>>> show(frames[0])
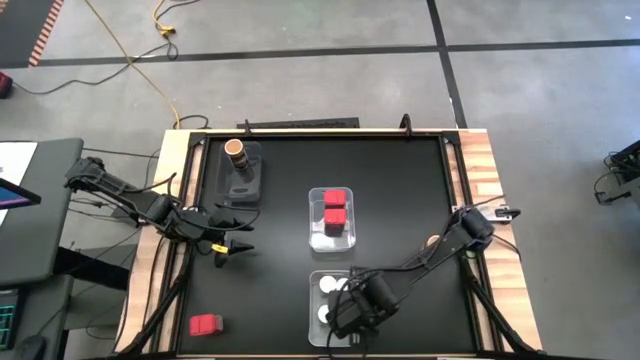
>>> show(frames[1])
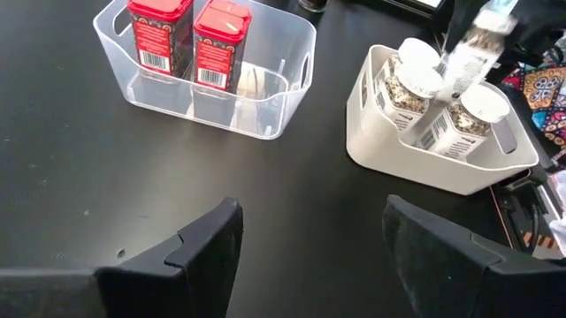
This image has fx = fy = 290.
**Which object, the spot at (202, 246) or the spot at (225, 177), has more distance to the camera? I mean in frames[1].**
The spot at (225, 177)

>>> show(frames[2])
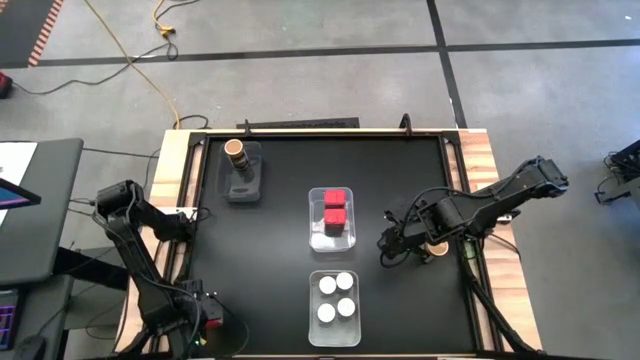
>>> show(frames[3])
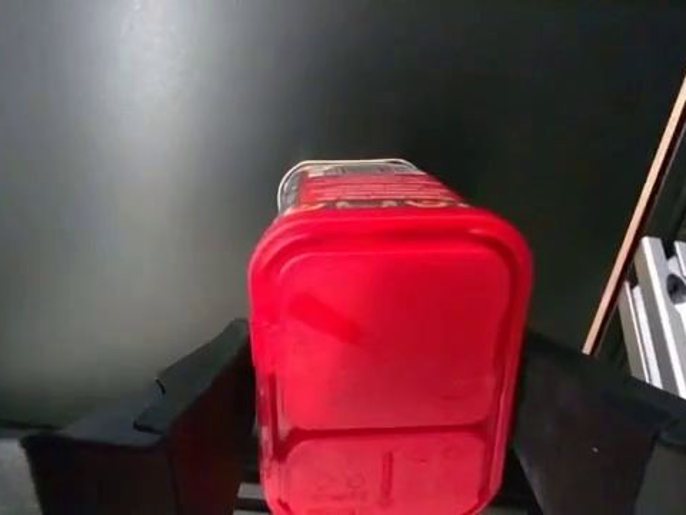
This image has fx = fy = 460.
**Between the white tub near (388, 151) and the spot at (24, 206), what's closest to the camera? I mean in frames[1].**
The spot at (24, 206)

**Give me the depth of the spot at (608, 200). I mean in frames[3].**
17.3 centimeters

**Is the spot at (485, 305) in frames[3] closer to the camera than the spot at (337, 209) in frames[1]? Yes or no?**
Yes

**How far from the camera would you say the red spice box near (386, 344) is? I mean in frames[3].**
8.0 centimeters

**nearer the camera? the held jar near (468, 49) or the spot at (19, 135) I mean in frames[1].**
The spot at (19, 135)

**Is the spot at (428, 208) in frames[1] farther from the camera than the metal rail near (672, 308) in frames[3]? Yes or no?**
Yes

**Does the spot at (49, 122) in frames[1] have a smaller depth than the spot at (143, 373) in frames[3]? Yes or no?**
No

